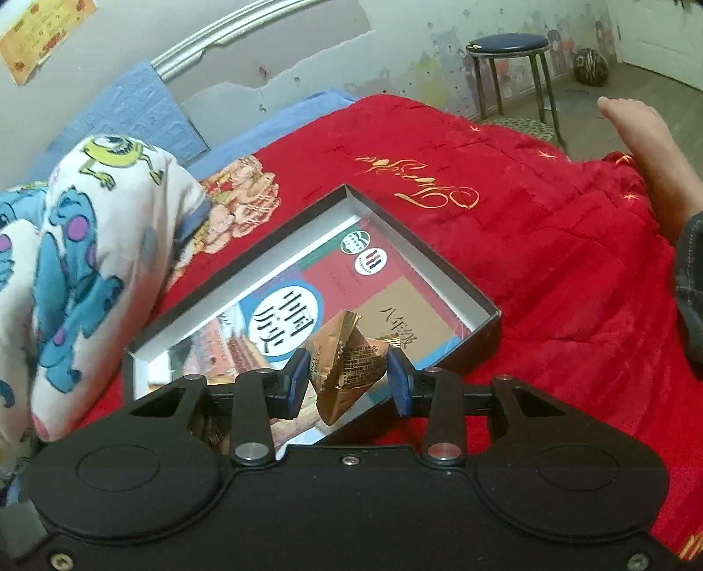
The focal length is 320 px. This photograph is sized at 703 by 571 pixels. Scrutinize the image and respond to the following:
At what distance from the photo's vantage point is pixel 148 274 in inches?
14.95

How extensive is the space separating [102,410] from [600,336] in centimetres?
54.1

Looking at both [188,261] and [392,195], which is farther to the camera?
[188,261]

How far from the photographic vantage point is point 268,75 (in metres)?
0.91

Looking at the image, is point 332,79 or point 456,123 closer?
point 456,123

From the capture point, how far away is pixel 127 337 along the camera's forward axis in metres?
0.35

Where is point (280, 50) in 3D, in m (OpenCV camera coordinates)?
(-0.227, -0.739, 0.870)

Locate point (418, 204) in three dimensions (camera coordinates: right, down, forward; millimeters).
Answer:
(69, -72, 317)

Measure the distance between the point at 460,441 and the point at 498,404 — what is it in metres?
0.02

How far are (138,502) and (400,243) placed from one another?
0.865ft

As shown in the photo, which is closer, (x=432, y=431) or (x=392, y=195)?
(x=432, y=431)

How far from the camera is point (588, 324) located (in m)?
0.18

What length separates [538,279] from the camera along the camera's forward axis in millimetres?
208

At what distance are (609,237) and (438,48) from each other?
1236 millimetres

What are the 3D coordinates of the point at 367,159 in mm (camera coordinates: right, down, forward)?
(24, -159, 427)

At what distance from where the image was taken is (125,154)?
391 mm

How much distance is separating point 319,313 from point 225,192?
385 mm

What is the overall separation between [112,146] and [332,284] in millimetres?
420

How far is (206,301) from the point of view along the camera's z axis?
327mm

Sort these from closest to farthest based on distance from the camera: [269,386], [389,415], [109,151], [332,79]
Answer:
[269,386], [389,415], [109,151], [332,79]

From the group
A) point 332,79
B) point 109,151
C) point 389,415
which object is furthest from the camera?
point 332,79

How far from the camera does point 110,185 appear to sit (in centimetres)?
34.3

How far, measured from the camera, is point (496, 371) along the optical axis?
0.19 metres
